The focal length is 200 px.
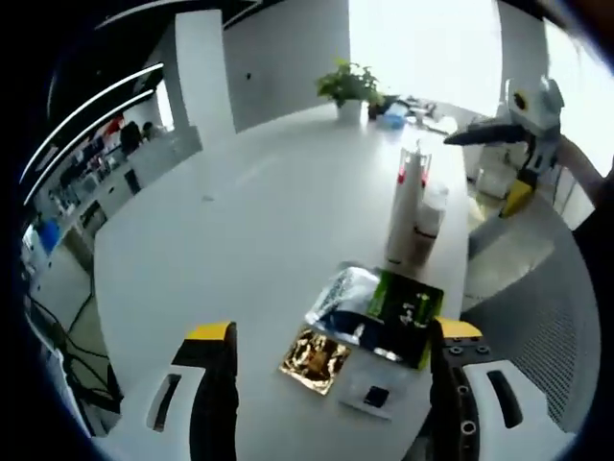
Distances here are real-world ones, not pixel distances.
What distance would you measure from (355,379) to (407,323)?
0.305ft

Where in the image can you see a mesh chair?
(536,298)

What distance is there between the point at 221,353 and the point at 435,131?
45.92 inches

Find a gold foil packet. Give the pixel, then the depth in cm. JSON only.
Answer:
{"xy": [315, 354], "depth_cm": 20.5}

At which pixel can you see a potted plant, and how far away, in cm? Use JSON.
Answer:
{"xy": [351, 87], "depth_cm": 81.6}

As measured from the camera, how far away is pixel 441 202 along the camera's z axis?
0.670 ft

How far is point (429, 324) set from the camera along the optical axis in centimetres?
21.7

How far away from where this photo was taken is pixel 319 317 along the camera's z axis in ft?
0.785

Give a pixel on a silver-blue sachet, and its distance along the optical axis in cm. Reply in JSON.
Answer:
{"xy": [340, 293], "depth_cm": 26.1}

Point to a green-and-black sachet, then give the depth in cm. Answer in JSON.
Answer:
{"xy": [403, 312], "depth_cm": 23.2}

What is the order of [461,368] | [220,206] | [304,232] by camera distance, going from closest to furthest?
[461,368], [304,232], [220,206]

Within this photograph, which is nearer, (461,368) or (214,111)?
(461,368)

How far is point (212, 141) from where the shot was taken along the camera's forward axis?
2.185 metres

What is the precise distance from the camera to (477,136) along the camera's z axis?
0.215 meters

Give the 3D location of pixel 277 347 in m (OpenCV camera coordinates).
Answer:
(-0.058, 0.132, 0.213)

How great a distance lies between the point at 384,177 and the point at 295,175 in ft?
0.745

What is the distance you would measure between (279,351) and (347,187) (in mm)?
362

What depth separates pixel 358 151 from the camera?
62.2 centimetres

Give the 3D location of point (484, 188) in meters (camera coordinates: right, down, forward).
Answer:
(1.835, -0.553, 1.802)

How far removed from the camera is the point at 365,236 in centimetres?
33.6

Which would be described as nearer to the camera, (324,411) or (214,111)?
(324,411)

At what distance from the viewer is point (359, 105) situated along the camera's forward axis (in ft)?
2.897
